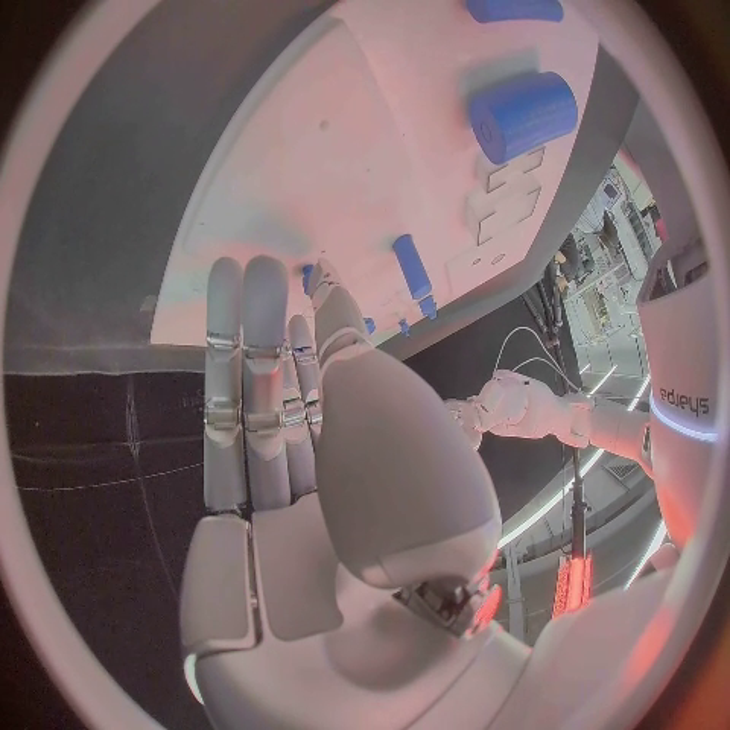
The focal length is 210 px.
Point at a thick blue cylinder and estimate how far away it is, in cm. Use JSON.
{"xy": [418, 285], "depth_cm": 13.7}
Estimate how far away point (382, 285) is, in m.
0.22
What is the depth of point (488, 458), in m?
0.90
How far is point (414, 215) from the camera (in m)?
0.14
